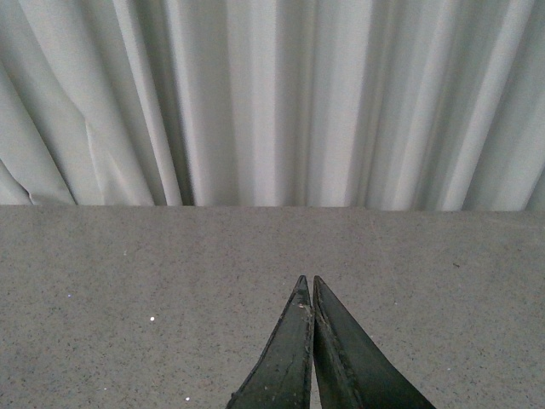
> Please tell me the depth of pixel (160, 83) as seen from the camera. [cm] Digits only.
55.8
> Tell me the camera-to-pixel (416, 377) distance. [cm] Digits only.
35.7
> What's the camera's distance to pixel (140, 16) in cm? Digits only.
49.4
